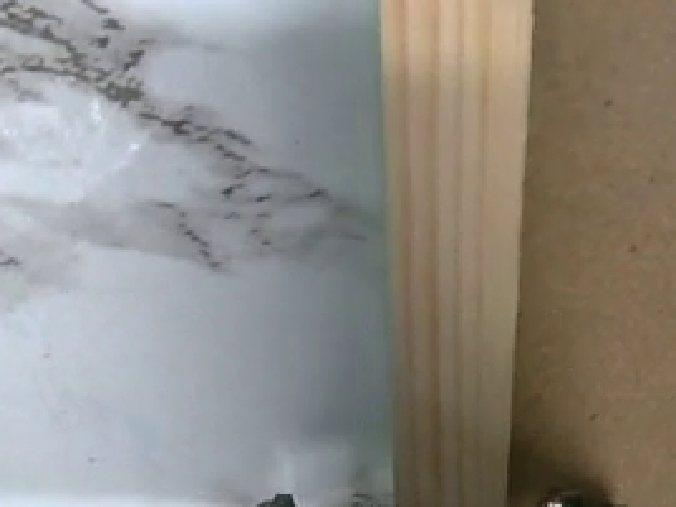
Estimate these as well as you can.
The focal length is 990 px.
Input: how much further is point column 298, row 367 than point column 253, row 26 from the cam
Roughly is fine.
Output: 2 centimeters
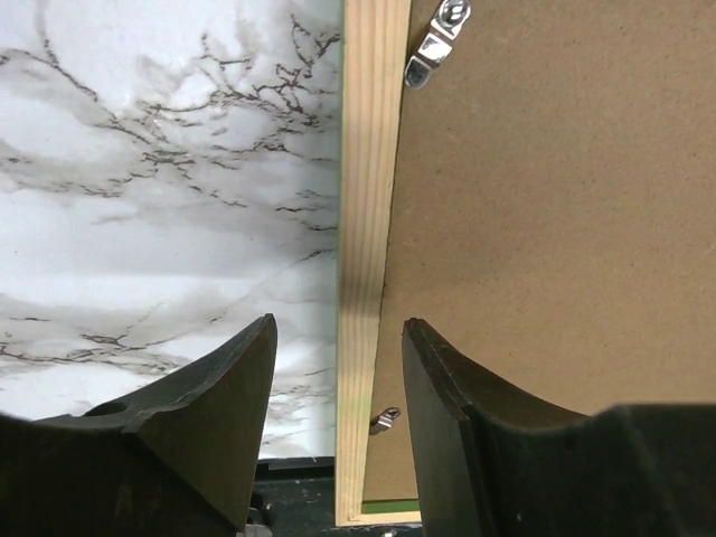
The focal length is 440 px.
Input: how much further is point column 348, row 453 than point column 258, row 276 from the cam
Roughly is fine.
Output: 5 centimeters
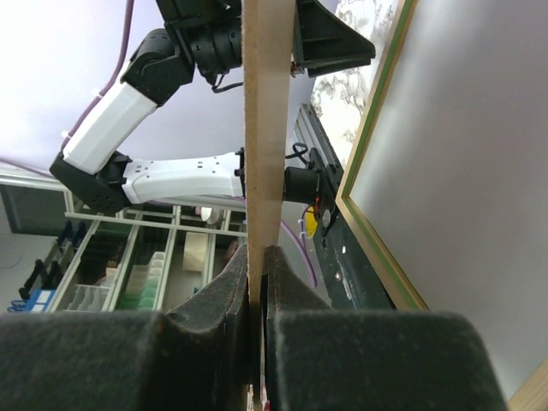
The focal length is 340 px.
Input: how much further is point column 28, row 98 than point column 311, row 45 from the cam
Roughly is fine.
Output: 38 centimeters
